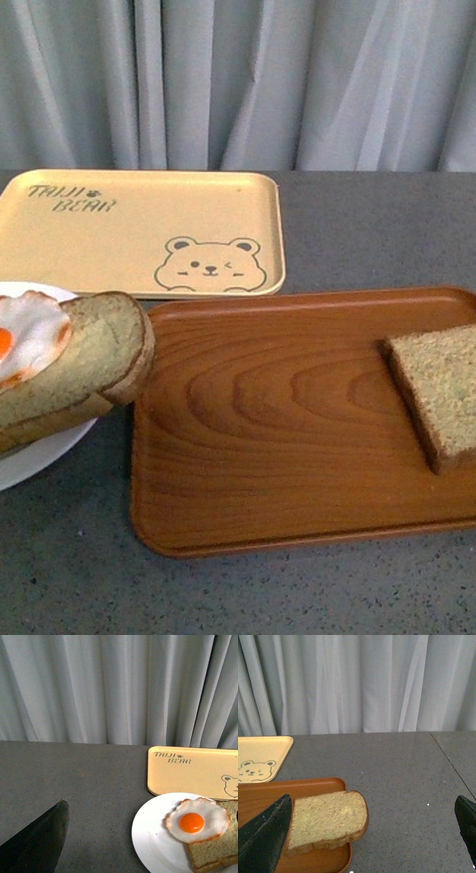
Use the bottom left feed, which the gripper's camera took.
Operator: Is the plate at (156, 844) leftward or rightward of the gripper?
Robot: Right.
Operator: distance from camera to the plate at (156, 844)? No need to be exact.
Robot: 36cm.
